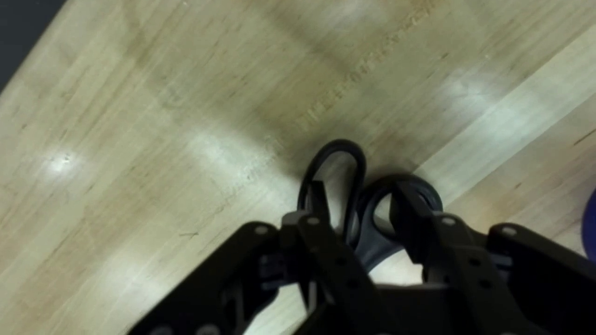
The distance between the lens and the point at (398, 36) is 15.8 centimetres.
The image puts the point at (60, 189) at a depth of 19.3 centimetres.
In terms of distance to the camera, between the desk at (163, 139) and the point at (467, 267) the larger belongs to the desk at (163, 139).
